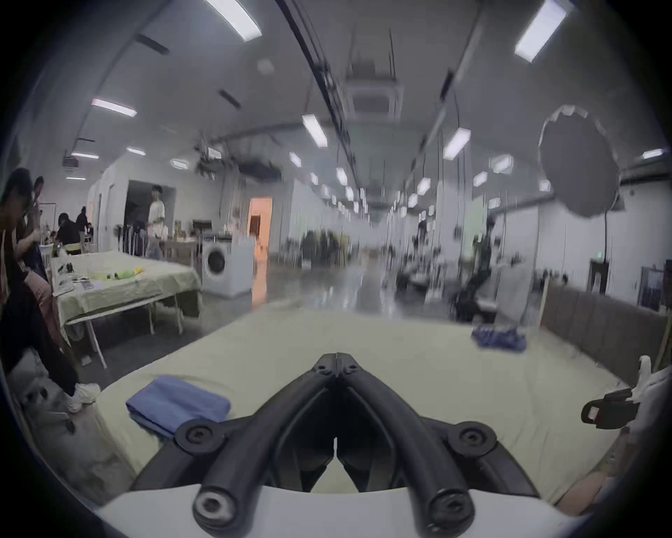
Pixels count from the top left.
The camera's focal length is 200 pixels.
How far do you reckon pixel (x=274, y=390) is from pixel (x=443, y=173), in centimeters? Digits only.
724
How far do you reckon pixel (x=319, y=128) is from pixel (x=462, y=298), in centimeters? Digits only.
447
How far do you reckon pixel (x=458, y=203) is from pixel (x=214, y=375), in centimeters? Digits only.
712
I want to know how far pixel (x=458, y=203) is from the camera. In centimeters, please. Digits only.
550
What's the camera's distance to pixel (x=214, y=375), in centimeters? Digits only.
45
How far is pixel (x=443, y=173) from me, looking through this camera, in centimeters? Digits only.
552
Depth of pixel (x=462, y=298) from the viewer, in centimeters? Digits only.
248
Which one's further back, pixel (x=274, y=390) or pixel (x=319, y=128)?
pixel (x=319, y=128)
